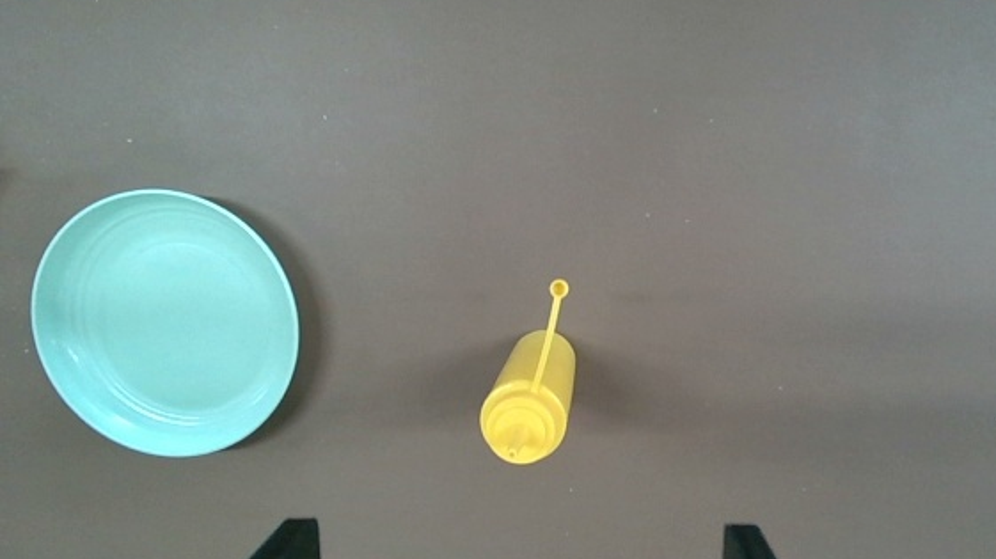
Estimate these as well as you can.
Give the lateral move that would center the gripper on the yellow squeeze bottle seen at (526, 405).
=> Left by 12 millimetres.
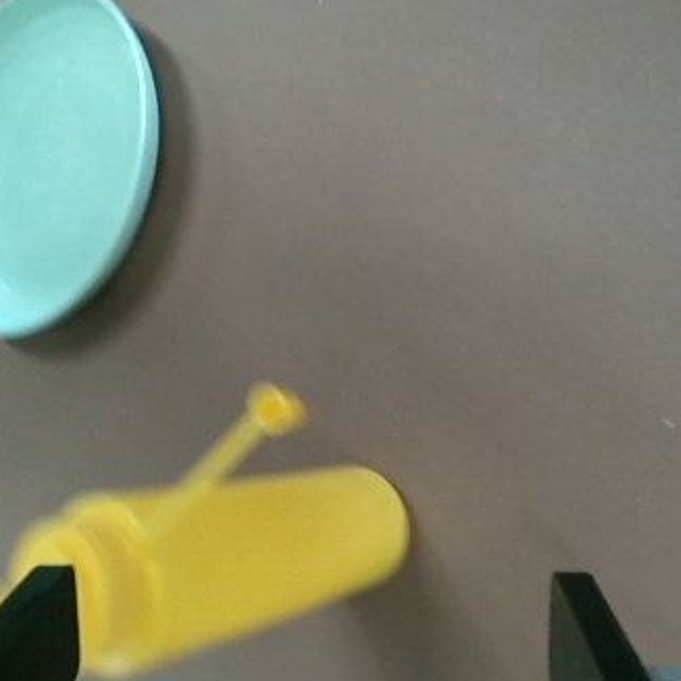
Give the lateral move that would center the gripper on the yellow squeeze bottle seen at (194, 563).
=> Left by 37 millimetres.
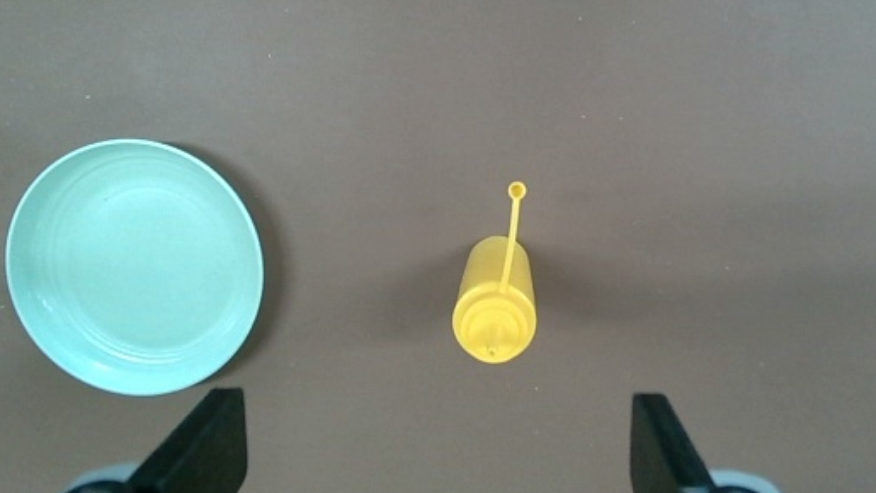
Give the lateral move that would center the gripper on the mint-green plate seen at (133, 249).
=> Left by 264 millimetres.
